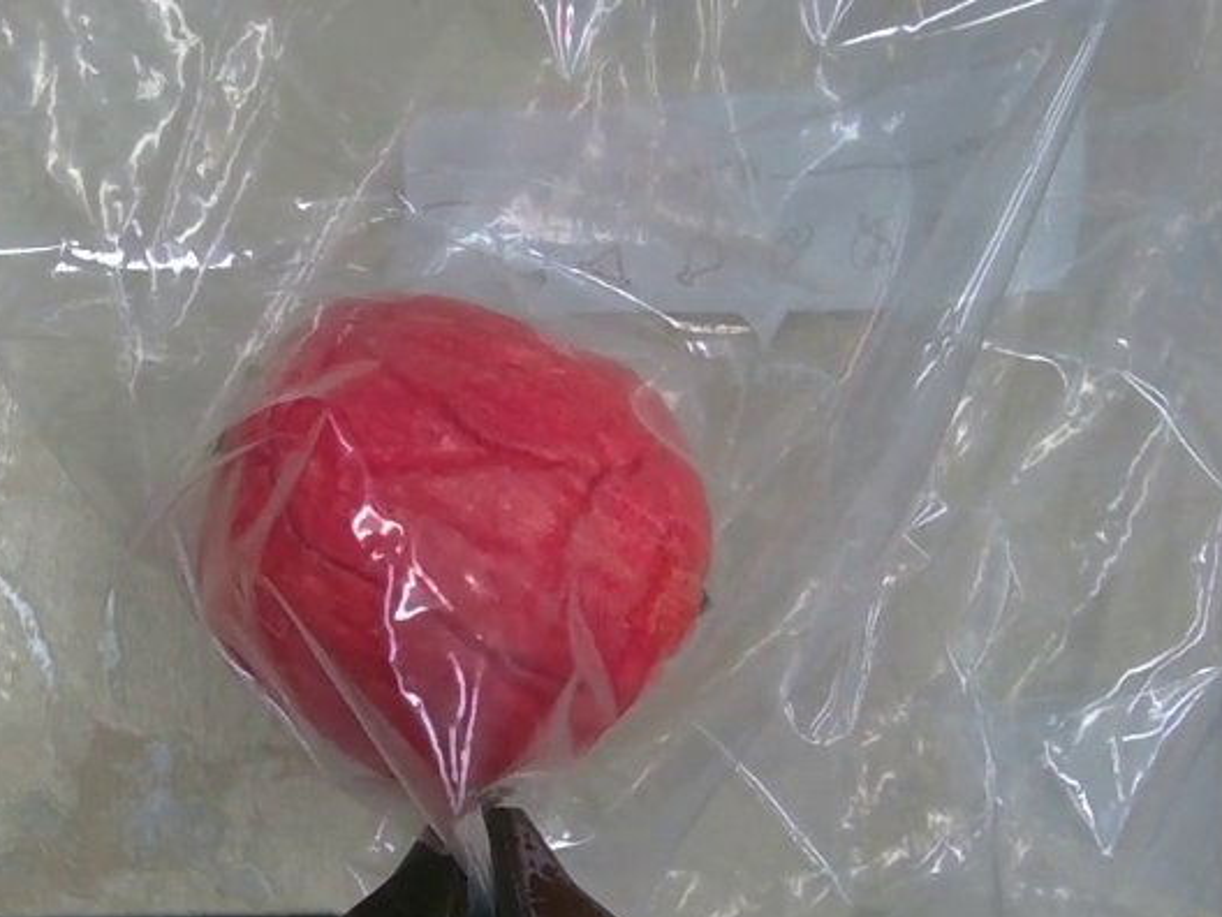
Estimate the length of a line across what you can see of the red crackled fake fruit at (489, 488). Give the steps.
Actual span: about 6.0 cm
Endpoints: (304, 718), (596, 356)
Span in pixels = sqrt((596 - 304)^2 + (718 - 356)^2) = 465 px
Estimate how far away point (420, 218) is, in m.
0.166
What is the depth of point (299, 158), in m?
0.162
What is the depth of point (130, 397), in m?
0.163
